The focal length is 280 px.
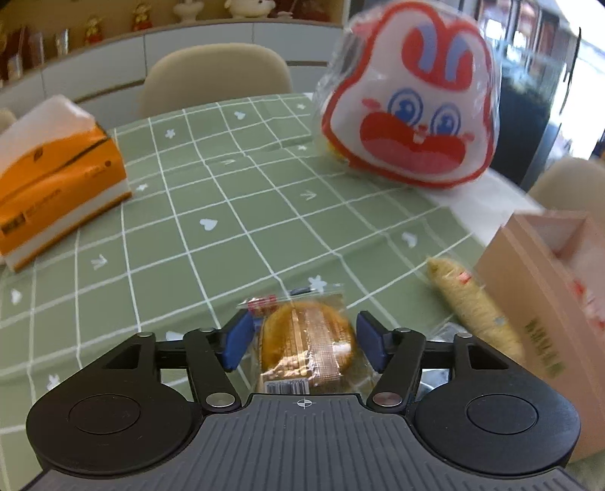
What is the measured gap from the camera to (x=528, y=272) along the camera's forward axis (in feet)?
0.518

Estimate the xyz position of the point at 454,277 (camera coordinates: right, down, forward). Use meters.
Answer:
(0.106, 0.019, 0.177)

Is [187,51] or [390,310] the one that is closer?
[390,310]

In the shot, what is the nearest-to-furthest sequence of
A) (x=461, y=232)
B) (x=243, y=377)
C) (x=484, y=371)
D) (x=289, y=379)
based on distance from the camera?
1. (x=484, y=371)
2. (x=289, y=379)
3. (x=243, y=377)
4. (x=461, y=232)

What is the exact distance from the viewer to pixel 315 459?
1.72 inches

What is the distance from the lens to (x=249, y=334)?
0.119 m

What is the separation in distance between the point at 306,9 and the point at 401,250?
1.382 meters

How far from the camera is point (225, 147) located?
1.060 feet

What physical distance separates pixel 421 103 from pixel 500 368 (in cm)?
24.9

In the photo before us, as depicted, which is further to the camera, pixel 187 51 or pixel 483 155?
pixel 187 51

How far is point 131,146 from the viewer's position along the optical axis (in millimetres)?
298

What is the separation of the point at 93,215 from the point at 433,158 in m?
0.349

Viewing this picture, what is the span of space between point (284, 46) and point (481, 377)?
1246 millimetres

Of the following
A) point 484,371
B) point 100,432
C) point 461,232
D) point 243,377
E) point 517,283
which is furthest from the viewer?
point 461,232

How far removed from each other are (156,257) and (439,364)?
198 millimetres

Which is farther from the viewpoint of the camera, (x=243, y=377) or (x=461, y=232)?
(x=461, y=232)

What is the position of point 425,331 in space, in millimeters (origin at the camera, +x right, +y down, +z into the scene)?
(83, 55, 173)

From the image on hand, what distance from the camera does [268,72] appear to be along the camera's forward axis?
59.2 centimetres

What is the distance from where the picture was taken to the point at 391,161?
0.275 metres

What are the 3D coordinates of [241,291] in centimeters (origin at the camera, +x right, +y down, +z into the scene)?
(-4.1, 2.7, 18.5)

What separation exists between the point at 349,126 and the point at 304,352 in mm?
222

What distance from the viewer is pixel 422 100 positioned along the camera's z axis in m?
0.229

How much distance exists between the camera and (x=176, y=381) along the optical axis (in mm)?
134
